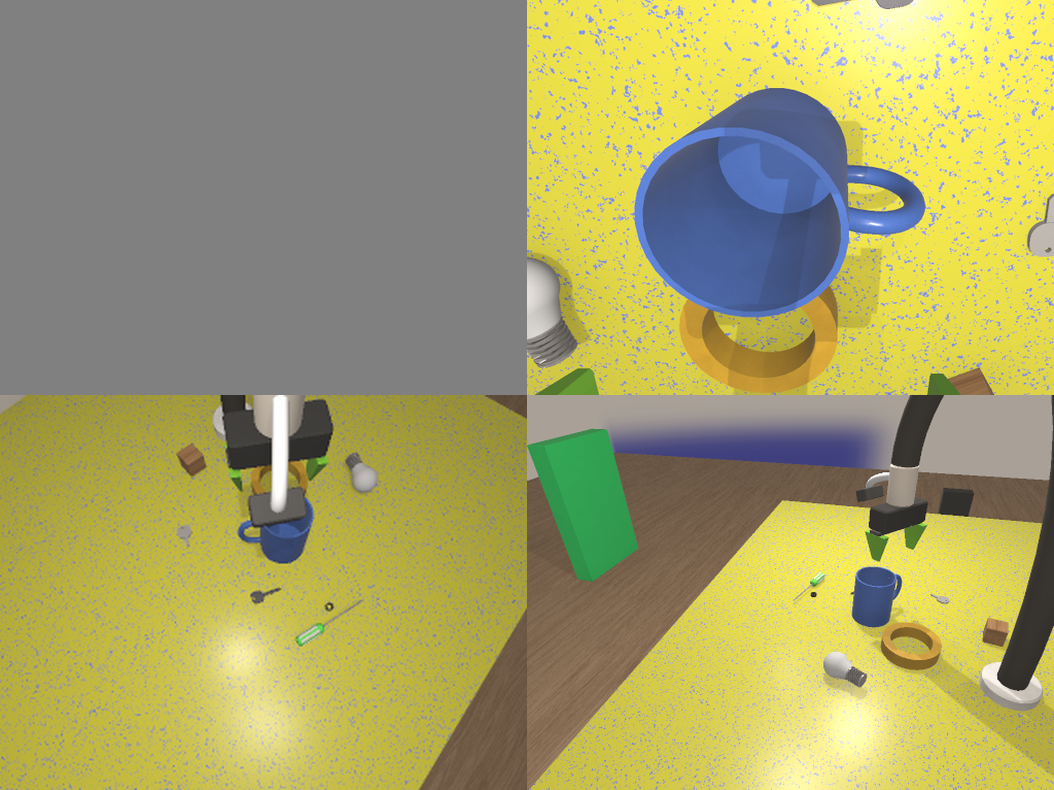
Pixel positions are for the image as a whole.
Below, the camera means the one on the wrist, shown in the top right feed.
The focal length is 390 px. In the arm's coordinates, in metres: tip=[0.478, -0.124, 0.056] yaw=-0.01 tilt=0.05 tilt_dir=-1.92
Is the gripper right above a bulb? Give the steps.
Bulb: pixel (530, 307)
Going straight down, the gripper lands at: (809, 188)
Gap right in the image ≈ -0.169 m
Gap up in the image ≈ -0.071 m
Image right, in the arm's axes = (cos(yaw), sin(yaw)) = (cos(-0.01), sin(-0.01)) = (1.000, -0.010)
Image up, in the arm's axes = (-sin(yaw), cos(yaw)) = (0.010, 1.000)
Move = gap right * image right + gap up * image up = -0.169 * (1.000, -0.010) + (-0.071) * (0.010, 1.000) = (-0.170, -0.069) m
Goal = tip + move = (0.478, -0.124) + (-0.170, -0.069) = (0.308, -0.193) m
Length of the move = sqrt((-0.170)^2 + (-0.069)^2) = 0.183 m
Lined up (within 0.02 m)? 0.183 >= 0.02, so no
